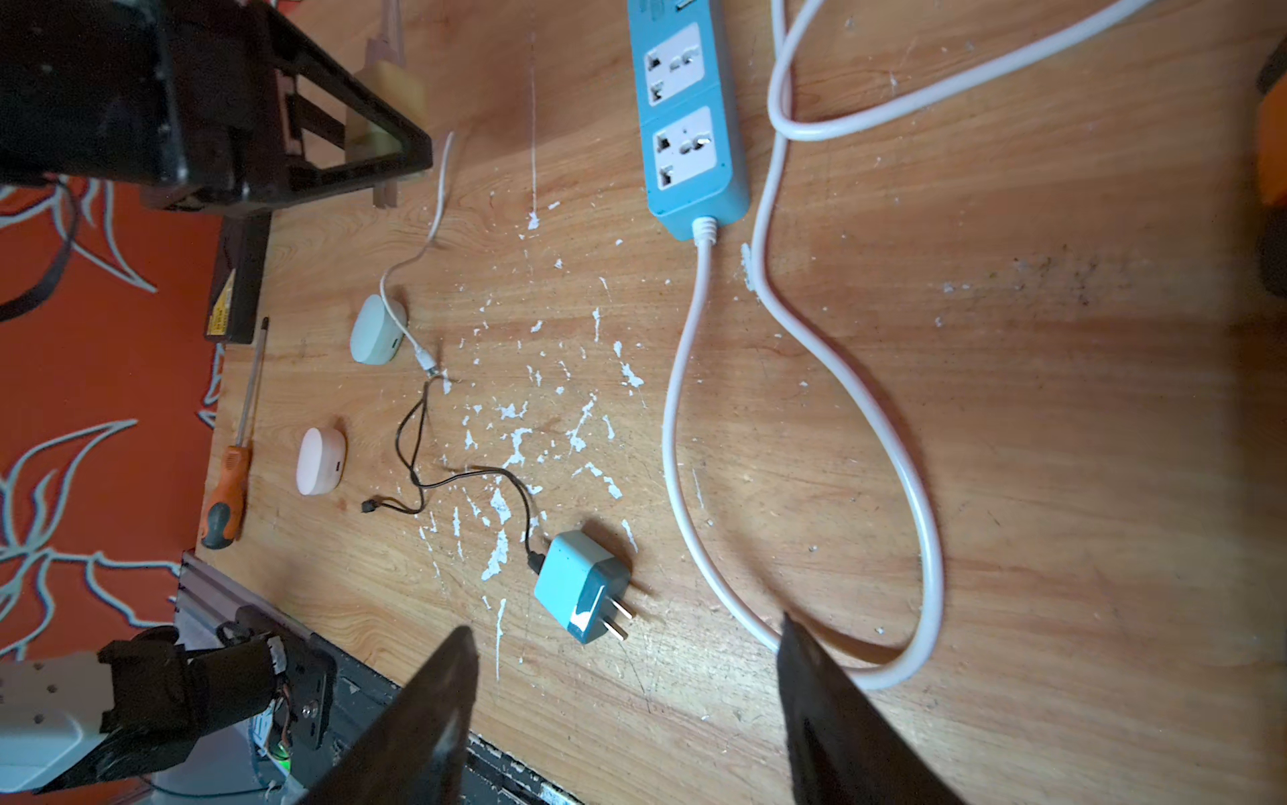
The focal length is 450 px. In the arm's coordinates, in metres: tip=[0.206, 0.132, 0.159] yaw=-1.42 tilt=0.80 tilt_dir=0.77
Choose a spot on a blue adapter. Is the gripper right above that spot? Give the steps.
Blue adapter: at (586, 584)
Going straight down, the gripper lands at: (788, 547)
Error right in the image ≈ -0.104 m
Error up in the image ≈ -0.024 m
Image right, in the arm's axes = (cos(yaw), sin(yaw)) = (cos(-1.42), sin(-1.42)) = (0.150, -0.989)
Image up, in the arm's axes = (-sin(yaw), cos(yaw)) = (0.989, 0.150)
Move = error right × image right + error up × image up = -0.104 × (0.150, -0.989) + (-0.024) × (0.989, 0.150) = (-0.039, 0.099) m
Target = tip + move = (0.206, 0.132) + (-0.039, 0.099) = (0.167, 0.231) m
Length of the move = √((-0.039)² + 0.099²) = 0.106 m
Lined up (within 0.02 m)? 0.106 ≥ 0.02, so no
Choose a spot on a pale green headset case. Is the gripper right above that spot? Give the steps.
Pale green headset case: at (377, 331)
Going straight down, the gripper lands at: (788, 547)
Error right in the image ≈ -0.333 m
Error up in the image ≈ 0.145 m
Image right, in the arm's axes = (cos(yaw), sin(yaw)) = (cos(-1.42), sin(-1.42)) = (0.150, -0.989)
Image up, in the arm's axes = (-sin(yaw), cos(yaw)) = (0.989, 0.150)
Move = error right × image right + error up × image up = -0.333 × (0.150, -0.989) + 0.145 × (0.989, 0.150) = (0.093, 0.351) m
Target = tip + move = (0.206, 0.132) + (0.093, 0.351) = (0.299, 0.483) m
Length of the move = √(0.093² + 0.351²) = 0.363 m
Lined up (within 0.02 m)? 0.363 ≥ 0.02, so no
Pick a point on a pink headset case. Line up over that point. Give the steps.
Pink headset case: at (322, 461)
Going straight down, the gripper lands at: (788, 547)
Error right in the image ≈ -0.412 m
Error up in the image ≈ 0.040 m
Image right, in the arm's axes = (cos(yaw), sin(yaw)) = (cos(-1.42), sin(-1.42)) = (0.150, -0.989)
Image up, in the arm's axes = (-sin(yaw), cos(yaw)) = (0.989, 0.150)
Move = error right × image right + error up × image up = -0.412 × (0.150, -0.989) + 0.040 × (0.989, 0.150) = (-0.022, 0.413) m
Target = tip + move = (0.206, 0.132) + (-0.022, 0.413) = (0.184, 0.545) m
Length of the move = √((-0.022)² + 0.413²) = 0.414 m
Lined up already (within 0.02 m)? 0.414 ≥ 0.02, so no
